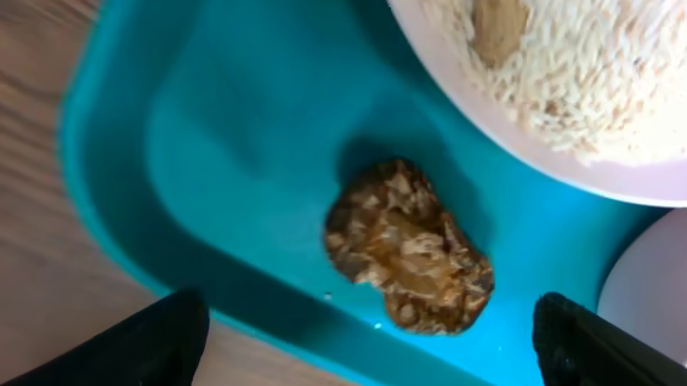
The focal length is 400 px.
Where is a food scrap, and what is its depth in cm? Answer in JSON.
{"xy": [408, 247], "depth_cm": 11.3}
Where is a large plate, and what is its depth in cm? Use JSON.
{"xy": [663, 160], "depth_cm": 11.8}
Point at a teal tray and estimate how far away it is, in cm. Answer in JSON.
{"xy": [215, 131], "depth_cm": 11.7}
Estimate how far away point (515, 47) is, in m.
0.10
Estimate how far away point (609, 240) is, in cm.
13.7
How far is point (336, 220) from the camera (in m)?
0.12
